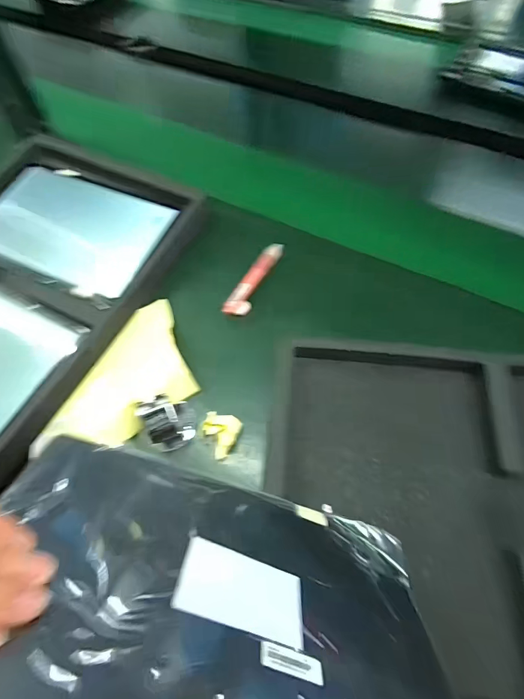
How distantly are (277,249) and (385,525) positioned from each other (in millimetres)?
320

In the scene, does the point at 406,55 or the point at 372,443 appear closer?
the point at 372,443

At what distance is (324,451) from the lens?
0.34 metres

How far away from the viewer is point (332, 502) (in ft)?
1.05

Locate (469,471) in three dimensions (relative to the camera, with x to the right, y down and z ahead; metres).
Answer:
(0.185, 0.109, 0.320)

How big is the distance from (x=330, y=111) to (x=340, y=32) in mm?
178

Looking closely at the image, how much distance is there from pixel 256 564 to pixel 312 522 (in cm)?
6.8

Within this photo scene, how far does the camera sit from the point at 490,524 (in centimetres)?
29.6

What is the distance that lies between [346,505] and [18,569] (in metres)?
0.25

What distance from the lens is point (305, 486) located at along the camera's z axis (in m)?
0.33

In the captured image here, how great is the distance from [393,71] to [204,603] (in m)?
1.19

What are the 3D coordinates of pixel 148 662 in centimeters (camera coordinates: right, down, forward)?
(-5.1, 14.1, 16.1)

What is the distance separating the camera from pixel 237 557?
8.27 inches

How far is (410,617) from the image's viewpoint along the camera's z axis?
0.22m

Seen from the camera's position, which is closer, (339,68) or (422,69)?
(422,69)

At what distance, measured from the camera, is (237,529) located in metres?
0.26

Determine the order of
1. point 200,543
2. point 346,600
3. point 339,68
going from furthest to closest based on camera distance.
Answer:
point 339,68 > point 346,600 > point 200,543

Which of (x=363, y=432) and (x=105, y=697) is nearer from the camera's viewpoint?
(x=105, y=697)

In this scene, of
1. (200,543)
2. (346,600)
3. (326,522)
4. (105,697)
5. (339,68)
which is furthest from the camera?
(339,68)

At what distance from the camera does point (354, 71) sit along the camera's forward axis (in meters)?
0.98

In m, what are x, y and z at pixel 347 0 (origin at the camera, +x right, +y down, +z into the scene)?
(0.222, -0.909, 0.932)

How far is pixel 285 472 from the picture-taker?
0.31 m

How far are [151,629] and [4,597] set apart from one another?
2.66 inches
